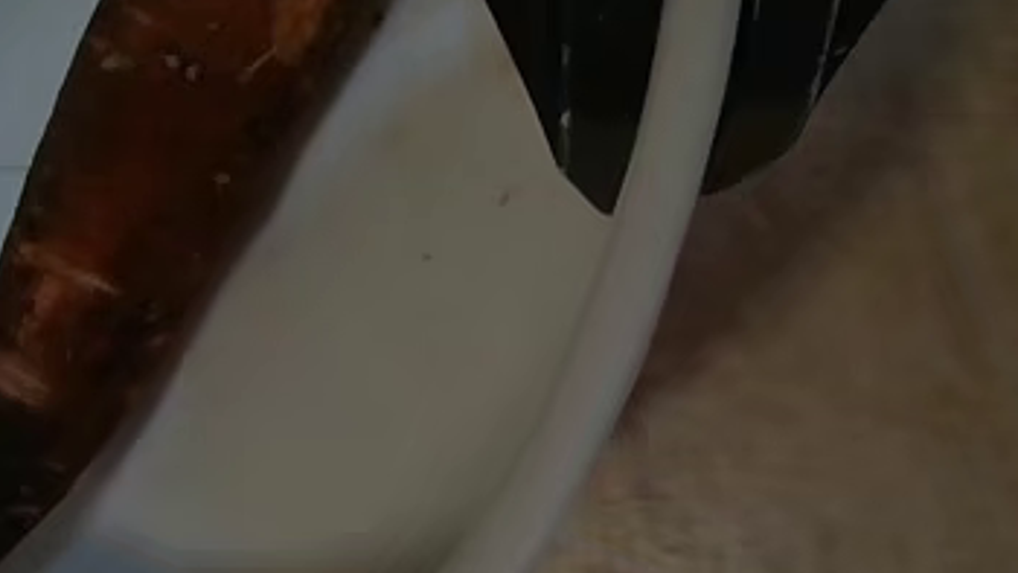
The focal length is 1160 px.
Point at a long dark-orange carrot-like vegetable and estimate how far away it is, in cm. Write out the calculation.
Location: (228, 15)
Endpoints: (49, 121), (246, 222)
Apparent size = √((246 - 49)² + (222 - 121)²) = 221 px
Actual size ≈ 2.4 cm
Depth = focal length × actual size / apparent size = 1160 × 2.4 / 221 = 12.6 cm
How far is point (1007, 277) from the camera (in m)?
0.156
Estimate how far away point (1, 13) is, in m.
0.165
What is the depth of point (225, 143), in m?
0.133
